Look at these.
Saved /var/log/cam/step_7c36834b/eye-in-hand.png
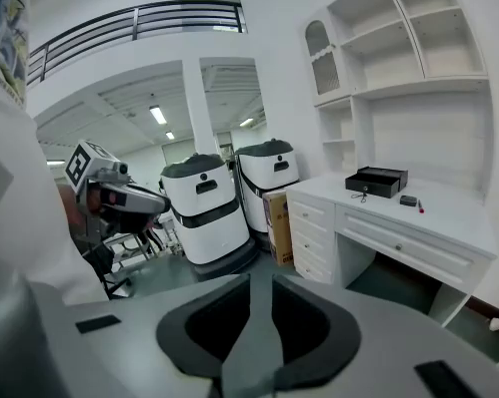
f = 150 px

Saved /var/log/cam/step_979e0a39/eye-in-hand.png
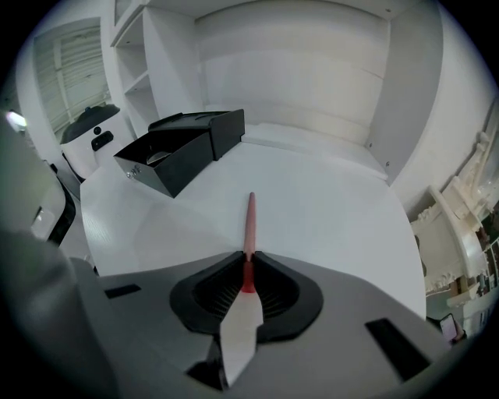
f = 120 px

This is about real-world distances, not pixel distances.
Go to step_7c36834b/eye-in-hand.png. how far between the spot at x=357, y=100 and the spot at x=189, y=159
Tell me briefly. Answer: Approximately 45.5 inches.
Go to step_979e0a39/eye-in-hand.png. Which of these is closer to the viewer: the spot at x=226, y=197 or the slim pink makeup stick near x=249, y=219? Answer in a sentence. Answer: It's the slim pink makeup stick near x=249, y=219.
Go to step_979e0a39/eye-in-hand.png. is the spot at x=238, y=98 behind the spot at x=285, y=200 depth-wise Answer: yes
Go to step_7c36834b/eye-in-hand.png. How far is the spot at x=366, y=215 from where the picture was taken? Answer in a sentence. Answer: Its depth is about 17.9 inches.
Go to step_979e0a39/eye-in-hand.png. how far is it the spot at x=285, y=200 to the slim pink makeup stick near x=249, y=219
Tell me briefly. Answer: Around 2.3 inches.
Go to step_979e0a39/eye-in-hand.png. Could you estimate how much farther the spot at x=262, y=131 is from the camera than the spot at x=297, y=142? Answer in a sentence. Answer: My estimate is 1.7 inches.
